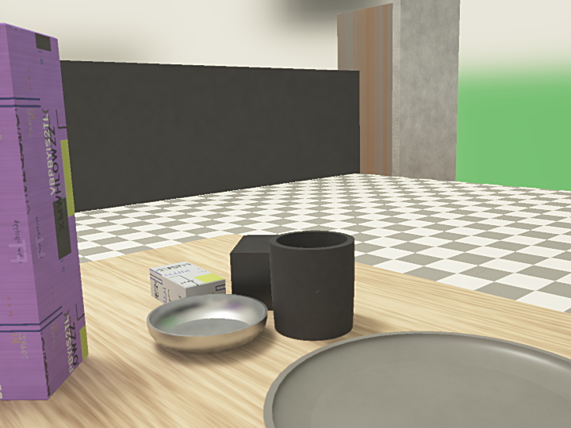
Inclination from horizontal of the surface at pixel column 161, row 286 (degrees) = 90
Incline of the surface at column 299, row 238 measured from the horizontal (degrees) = 90
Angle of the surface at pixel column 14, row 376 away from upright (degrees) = 0
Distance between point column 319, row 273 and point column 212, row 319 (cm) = 9.7
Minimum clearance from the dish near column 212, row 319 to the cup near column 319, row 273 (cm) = 0.5
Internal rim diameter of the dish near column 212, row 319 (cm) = 7.9
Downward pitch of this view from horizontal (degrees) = 10
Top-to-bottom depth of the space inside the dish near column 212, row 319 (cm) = 1.5
